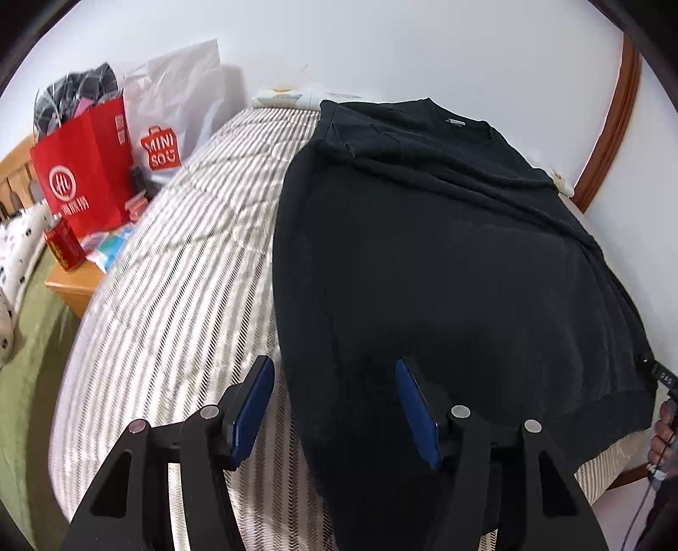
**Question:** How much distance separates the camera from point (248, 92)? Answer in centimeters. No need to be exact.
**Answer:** approximately 40 cm

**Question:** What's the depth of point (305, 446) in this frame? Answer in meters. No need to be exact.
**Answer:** approximately 0.10 m

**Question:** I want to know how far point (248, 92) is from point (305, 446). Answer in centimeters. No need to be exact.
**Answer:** approximately 60 cm

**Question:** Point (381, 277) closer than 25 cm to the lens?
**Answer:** yep

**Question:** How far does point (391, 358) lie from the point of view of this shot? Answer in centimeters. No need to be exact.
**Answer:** approximately 13 cm

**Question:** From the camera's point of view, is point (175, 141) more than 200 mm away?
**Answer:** yep

